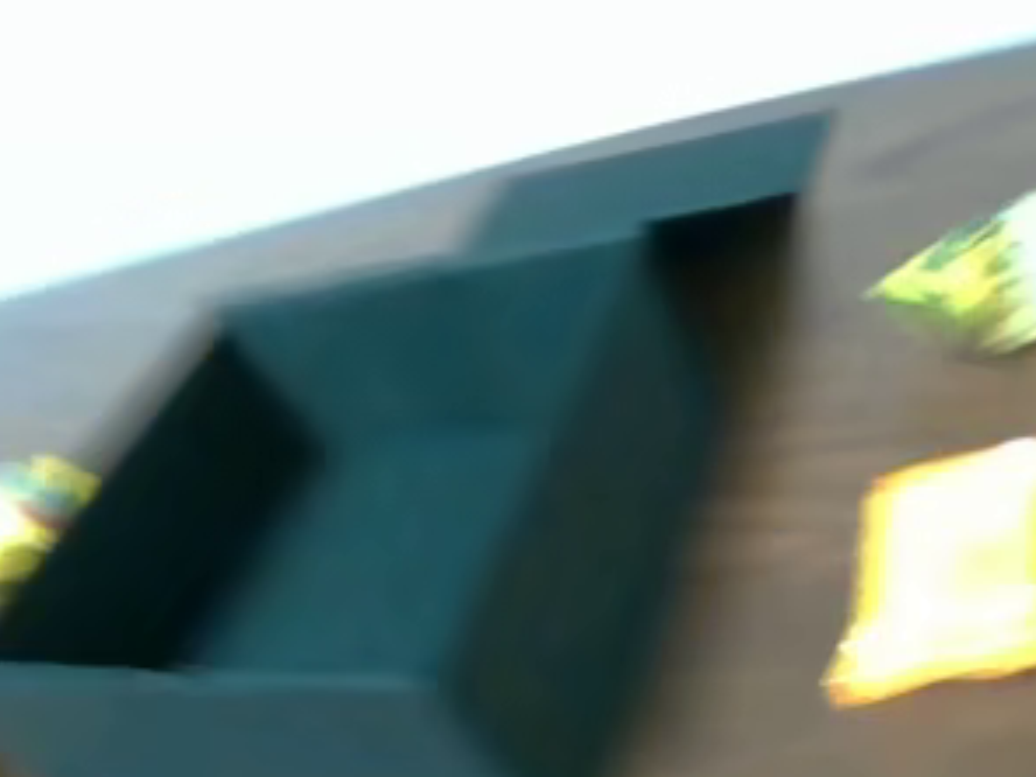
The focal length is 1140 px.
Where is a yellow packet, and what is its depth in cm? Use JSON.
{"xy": [967, 610], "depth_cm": 29.3}
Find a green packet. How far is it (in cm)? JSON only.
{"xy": [999, 281], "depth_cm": 37.4}
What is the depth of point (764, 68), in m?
0.624
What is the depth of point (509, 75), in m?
0.668
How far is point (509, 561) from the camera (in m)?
0.292
